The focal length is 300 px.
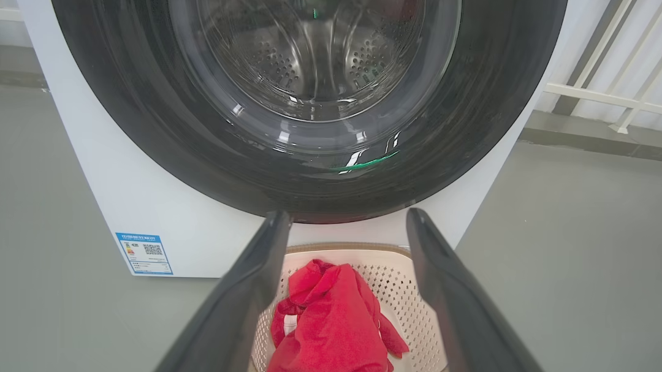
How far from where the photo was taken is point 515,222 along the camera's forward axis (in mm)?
914

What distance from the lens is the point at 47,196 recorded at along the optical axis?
2.164 feet

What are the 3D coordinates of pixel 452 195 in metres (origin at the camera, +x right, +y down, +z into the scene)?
(0.189, 0.015, 0.452)

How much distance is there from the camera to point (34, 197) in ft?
2.126

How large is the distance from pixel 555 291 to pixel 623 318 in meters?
0.181

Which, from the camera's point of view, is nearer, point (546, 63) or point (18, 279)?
point (546, 63)

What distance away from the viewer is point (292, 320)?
1.584ft

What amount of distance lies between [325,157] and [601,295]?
851 millimetres

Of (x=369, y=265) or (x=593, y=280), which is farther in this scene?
(x=593, y=280)

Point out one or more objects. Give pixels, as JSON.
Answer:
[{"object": "perforated steel drum", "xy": [315, 60]}]

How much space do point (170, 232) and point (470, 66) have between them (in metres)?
0.478

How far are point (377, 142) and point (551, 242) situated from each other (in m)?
0.794

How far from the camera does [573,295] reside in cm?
71.0

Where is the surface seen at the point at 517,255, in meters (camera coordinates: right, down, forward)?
(0.521, 0.194, 0.794)

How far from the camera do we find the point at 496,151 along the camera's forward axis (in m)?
0.410

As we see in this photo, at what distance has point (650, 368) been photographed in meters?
0.570

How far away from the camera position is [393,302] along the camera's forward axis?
58.4 centimetres

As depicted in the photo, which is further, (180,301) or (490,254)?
(490,254)
